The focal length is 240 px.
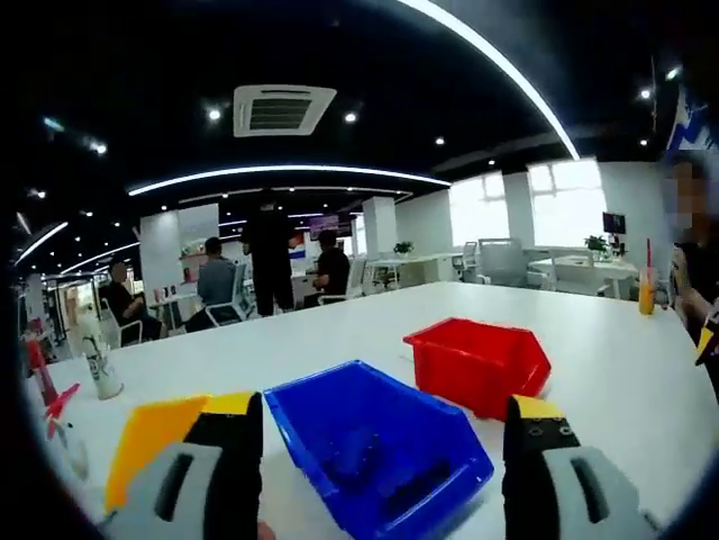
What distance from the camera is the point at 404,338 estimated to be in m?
0.32

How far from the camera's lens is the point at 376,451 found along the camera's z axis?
0.657 ft

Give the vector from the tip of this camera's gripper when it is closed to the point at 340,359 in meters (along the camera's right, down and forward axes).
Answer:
(-0.066, 0.087, 0.320)

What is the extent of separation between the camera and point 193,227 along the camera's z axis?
281.4 cm

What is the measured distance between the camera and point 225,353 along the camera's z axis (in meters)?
0.48

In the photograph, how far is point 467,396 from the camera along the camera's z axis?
0.25m

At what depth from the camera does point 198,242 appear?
8.969ft

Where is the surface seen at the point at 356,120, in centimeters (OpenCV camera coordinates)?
(-25.2, -216.6, 252.6)

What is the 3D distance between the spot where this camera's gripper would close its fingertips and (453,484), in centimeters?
10.4

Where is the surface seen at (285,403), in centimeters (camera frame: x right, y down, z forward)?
(-8.9, 11.3, 20.4)

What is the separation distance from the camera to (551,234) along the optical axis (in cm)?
325.5

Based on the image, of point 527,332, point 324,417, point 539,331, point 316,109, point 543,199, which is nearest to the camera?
point 324,417

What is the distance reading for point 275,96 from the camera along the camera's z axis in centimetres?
143.7

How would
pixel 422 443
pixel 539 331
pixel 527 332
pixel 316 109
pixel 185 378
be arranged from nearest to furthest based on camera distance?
pixel 422 443 → pixel 527 332 → pixel 185 378 → pixel 539 331 → pixel 316 109

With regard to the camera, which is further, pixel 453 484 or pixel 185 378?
pixel 185 378

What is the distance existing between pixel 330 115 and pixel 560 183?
12.579ft

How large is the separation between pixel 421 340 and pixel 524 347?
0.485ft

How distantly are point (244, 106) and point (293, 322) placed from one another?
6.916ft

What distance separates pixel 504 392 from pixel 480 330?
0.13 metres

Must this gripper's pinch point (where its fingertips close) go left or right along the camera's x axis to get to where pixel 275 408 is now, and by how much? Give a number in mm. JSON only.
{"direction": "left", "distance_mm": 85}

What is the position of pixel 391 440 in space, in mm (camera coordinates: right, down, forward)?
(16, 158, 211)

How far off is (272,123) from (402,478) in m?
2.77

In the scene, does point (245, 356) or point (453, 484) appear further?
point (245, 356)

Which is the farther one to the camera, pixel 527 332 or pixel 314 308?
pixel 314 308

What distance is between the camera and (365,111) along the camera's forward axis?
233.6 cm

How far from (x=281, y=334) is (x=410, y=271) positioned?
387.0 cm

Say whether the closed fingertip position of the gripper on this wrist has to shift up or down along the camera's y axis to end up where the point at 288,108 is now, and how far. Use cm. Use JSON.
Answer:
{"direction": "up", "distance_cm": 176.8}
